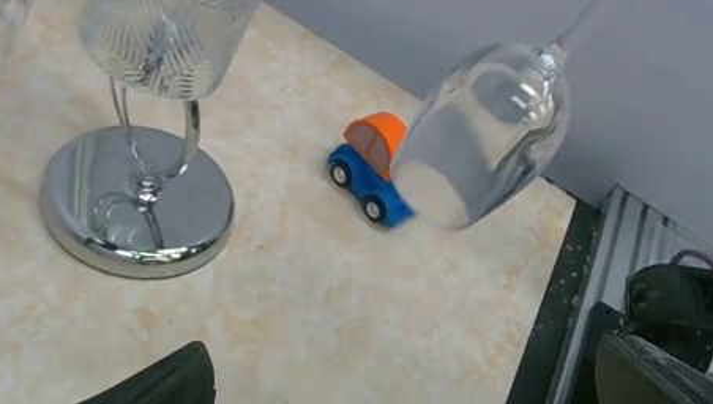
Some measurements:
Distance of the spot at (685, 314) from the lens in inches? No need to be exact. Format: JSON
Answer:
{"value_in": 19}
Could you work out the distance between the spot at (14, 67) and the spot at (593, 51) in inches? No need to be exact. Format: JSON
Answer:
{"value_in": 23}
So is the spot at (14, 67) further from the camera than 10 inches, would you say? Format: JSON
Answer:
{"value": true}
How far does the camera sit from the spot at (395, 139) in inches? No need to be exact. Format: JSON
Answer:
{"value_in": 25}
